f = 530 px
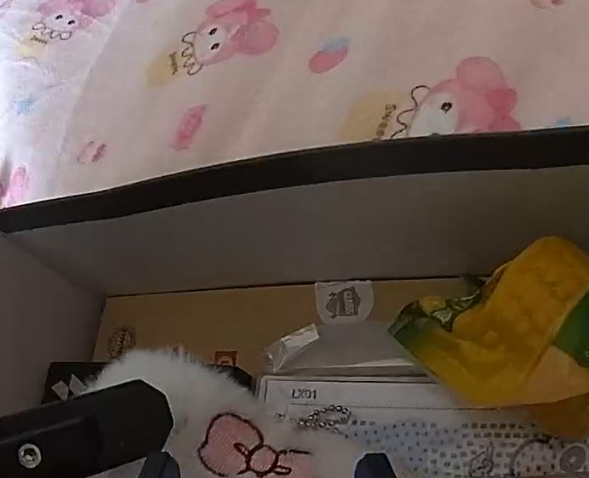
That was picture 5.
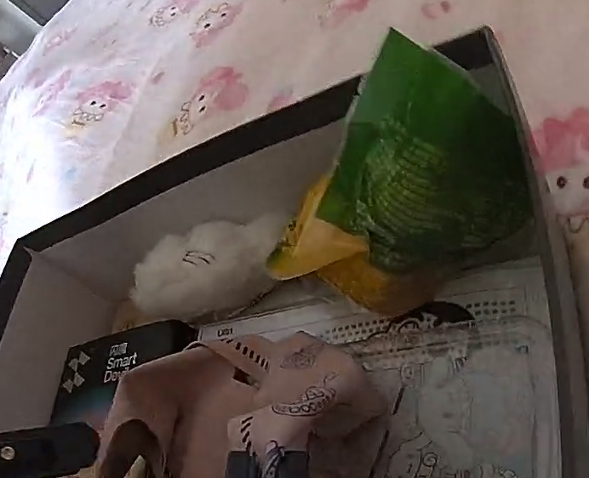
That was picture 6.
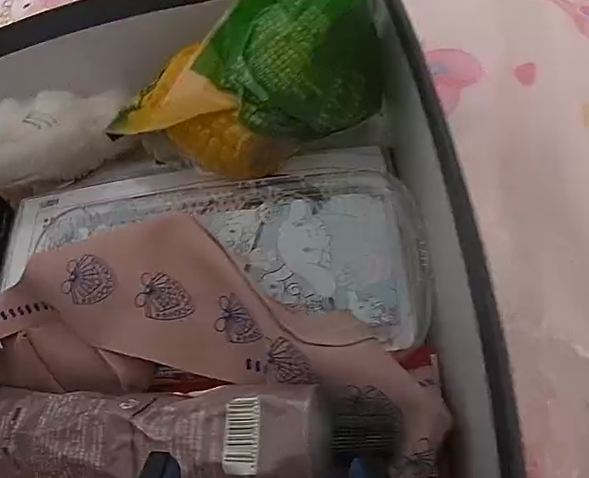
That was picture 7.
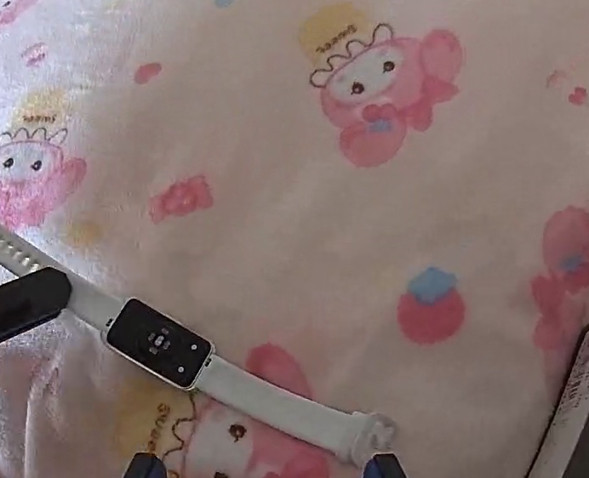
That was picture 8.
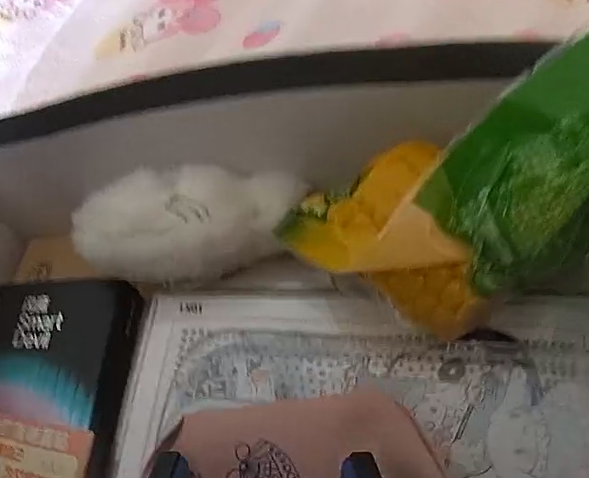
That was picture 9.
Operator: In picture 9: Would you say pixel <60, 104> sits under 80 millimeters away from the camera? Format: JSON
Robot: {"result": false}
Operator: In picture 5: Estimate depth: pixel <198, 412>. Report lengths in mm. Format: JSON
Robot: {"result_mm": 139}
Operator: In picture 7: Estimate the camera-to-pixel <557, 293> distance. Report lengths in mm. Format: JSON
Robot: {"result_mm": 194}
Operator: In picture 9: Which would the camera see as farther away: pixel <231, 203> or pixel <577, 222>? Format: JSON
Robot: {"result": "pixel <231, 203>"}
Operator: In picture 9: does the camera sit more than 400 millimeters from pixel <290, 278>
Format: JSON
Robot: {"result": false}
